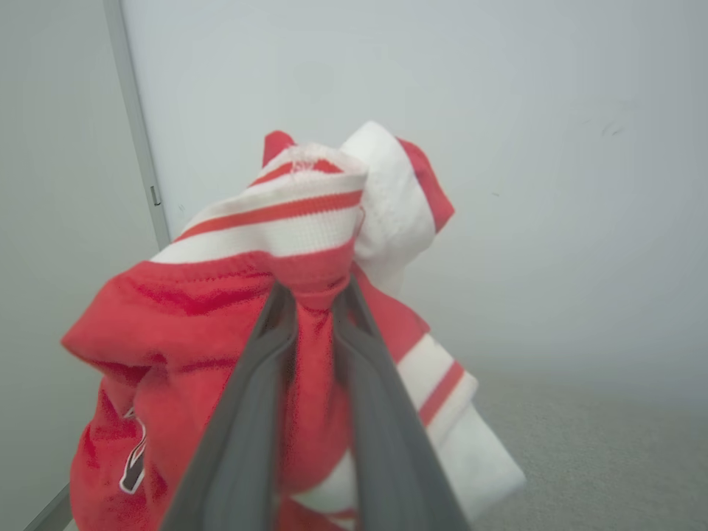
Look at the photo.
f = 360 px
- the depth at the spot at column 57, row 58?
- 40.8 cm
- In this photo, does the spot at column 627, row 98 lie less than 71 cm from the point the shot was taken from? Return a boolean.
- true
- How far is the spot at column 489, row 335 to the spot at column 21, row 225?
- 66.1 cm
